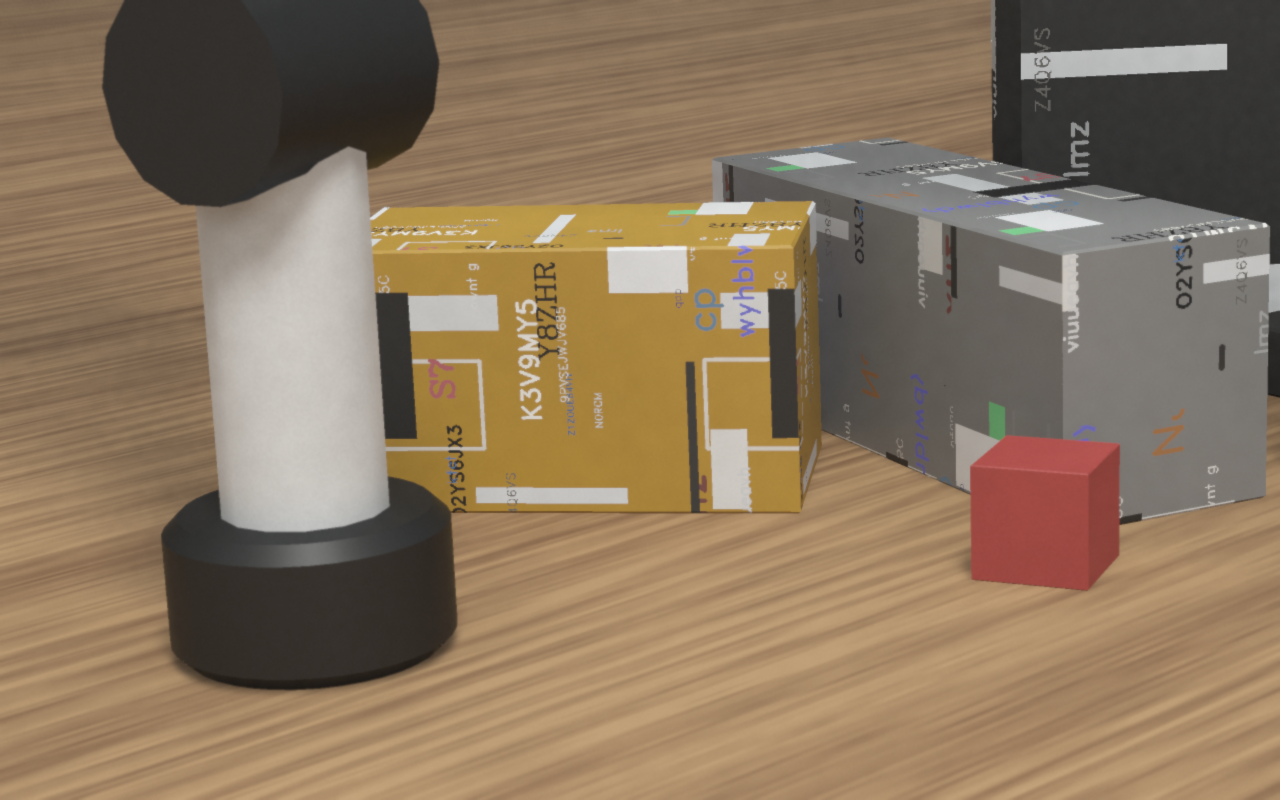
Prompt: What distance is the box at (x=1029, y=317) from the camera at? Give it in centimeters.
Response: 70.8 cm

Prompt: Work out how far the cube at (x=1045, y=512) is from the camera's viewpoint. Give it in centimeters.
Response: 66.4 cm

Prompt: Estimate the distance from the camera to point (x=193, y=296). Give it in centimeters.
Response: 106.9 cm

Prompt: Which is closer: point (x=189, y=7), point (x=607, y=410)?
Response: Point (x=189, y=7)

Prompt: Looking at this photo, what's the depth of point (x=373, y=303)? Give it in centimeters.
Response: 62.4 cm

Prompt: What depth would a depth sensor at the camera report for point (x=219, y=792)? Give it in centimeters.
Response: 56.0 cm

